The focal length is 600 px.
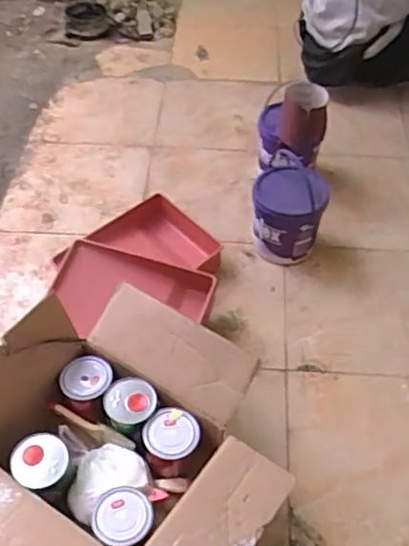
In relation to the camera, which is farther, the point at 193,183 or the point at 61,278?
the point at 193,183

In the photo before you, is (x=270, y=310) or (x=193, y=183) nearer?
(x=270, y=310)

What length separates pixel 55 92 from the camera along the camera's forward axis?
6.834 feet

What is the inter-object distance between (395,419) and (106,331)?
65.1 centimetres

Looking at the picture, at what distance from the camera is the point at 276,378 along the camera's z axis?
1346 mm

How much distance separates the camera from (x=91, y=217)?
1.693m

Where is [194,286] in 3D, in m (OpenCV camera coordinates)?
(-0.024, 0.032, 1.382)

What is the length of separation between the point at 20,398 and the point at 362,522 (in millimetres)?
703

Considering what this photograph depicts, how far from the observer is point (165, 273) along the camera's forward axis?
139.9 cm

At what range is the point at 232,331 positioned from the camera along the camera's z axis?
144.8 cm

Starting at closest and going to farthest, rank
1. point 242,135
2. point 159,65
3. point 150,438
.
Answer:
point 150,438, point 242,135, point 159,65

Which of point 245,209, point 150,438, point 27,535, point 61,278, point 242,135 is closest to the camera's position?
point 27,535

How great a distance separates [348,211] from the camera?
1710mm

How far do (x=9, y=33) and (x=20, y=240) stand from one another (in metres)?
1.164

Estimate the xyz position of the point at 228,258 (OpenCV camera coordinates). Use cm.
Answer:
(6.3, -3.6, 157.7)

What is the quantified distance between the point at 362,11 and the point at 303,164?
630 millimetres

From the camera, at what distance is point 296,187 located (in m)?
1.509

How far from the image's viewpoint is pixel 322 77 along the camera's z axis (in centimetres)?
198.4

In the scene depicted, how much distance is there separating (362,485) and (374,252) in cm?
67.5

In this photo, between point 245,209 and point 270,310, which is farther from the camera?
point 245,209

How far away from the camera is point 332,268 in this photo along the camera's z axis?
1.572 meters

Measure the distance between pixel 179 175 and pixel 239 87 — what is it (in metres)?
0.472

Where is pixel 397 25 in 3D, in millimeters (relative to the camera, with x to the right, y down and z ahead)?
(591, -754, 1890)
